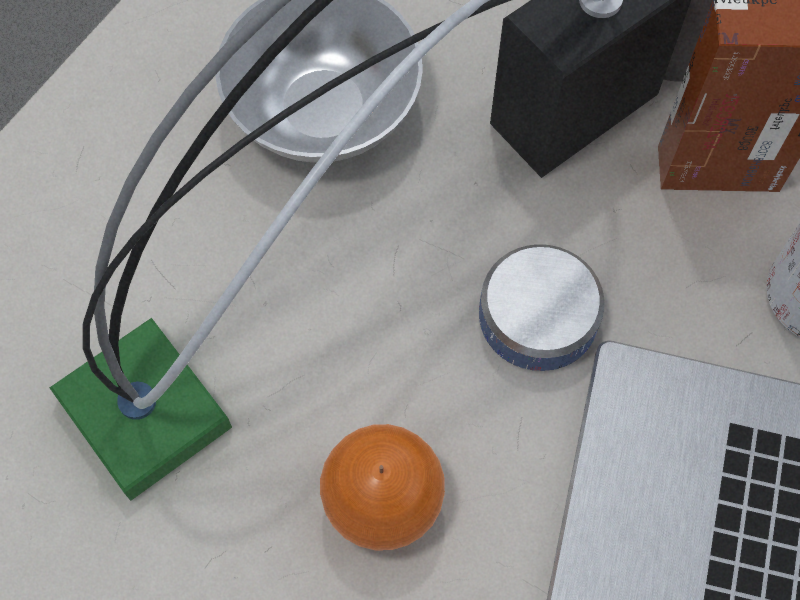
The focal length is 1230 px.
What is the distance between the camera and the can at (x=540, y=307)? Answer in inches.
Answer: 33.0 inches
How far away from the viewer does the bowl at (x=316, y=65) sit? Answer in inches.
Answer: 37.5 inches
Find the distance between pixel (x=210, y=408) and the camera. Answer in inches.
Answer: 32.3 inches
How distant is pixel (x=294, y=225) from the bowl at (x=316, y=65)? Answer in inches.
Answer: 5.4 inches
the depth at pixel (x=527, y=480)? Answer in inches.
Answer: 32.5 inches
